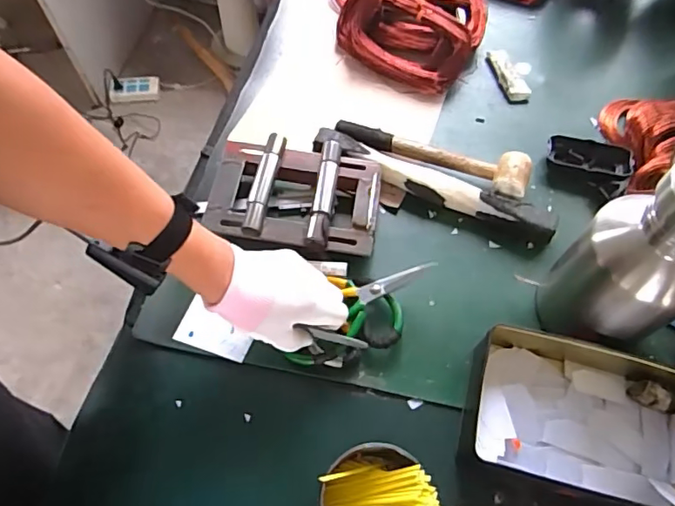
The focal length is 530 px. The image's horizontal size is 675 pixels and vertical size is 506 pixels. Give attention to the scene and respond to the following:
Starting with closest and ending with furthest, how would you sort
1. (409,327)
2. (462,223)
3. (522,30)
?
(409,327)
(462,223)
(522,30)

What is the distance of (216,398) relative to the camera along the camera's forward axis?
0.553m

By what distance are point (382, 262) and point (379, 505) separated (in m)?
0.288

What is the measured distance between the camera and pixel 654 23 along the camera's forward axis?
91.2cm

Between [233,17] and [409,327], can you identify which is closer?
[409,327]

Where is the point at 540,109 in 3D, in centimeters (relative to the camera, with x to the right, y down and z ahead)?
(30.4, -21.3, 77.9)

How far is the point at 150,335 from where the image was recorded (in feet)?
1.903

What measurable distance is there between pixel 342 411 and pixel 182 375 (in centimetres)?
17.2

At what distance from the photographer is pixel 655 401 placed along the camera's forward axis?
1.751 feet

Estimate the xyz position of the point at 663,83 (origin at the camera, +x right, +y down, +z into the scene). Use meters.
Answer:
(0.517, -0.268, 0.819)

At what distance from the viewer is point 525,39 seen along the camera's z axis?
2.818 feet

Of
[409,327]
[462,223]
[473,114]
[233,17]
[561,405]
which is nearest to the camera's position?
[561,405]

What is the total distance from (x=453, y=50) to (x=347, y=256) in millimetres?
378

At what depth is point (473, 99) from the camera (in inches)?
30.76

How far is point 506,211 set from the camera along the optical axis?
640 mm

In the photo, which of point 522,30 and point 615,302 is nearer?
point 615,302

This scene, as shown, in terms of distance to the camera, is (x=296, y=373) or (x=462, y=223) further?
(x=462, y=223)

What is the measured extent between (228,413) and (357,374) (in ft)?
0.455

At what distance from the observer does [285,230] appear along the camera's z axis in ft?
2.029

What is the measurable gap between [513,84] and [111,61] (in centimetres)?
141.5

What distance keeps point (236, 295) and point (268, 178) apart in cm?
21.0

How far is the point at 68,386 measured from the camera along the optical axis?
1.306m

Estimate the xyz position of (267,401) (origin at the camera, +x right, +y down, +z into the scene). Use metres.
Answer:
(-0.071, 0.156, 0.553)
